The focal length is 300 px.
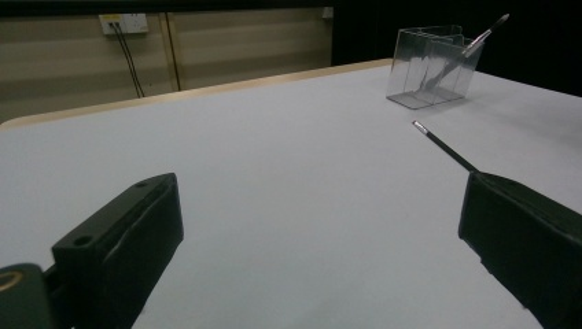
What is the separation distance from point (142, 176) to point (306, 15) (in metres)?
1.693

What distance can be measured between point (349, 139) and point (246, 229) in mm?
179

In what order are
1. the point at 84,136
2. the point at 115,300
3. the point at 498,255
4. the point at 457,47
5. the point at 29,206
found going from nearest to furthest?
the point at 115,300 < the point at 498,255 < the point at 29,206 < the point at 84,136 < the point at 457,47

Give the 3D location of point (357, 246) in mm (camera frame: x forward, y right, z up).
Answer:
(219, 49, -60)

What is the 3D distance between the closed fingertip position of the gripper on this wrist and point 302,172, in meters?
0.181

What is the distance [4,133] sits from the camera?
336 mm

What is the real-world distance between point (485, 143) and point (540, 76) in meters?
0.709

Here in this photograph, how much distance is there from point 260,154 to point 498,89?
1.487 feet

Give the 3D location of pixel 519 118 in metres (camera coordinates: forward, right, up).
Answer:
(0.416, 0.321, 0.065)

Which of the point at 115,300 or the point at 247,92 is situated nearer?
the point at 115,300

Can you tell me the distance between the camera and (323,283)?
0.192 m

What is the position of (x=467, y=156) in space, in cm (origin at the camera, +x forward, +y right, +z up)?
(32.8, 19.4, 0.9)

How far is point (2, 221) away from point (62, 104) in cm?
127.8

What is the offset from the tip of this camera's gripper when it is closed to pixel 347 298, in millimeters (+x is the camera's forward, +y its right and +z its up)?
(70, 25, -75)

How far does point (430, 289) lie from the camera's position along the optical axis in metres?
0.190

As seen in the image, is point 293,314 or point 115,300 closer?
point 115,300

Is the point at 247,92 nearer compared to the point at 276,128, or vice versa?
the point at 276,128

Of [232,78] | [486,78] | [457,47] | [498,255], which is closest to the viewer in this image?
[498,255]

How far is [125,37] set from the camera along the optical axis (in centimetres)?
125.9

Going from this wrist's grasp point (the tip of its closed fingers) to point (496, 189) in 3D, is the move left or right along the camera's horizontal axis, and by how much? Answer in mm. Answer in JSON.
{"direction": "right", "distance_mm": 47}

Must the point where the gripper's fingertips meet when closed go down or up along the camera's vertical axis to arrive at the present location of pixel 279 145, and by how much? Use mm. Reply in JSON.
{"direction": "up", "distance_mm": 29}

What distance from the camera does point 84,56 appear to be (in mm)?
1202

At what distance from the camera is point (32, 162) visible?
0.293 meters

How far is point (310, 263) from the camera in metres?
0.205

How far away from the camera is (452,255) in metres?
0.214

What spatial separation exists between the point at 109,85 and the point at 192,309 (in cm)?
141.7

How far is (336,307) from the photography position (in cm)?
17.9
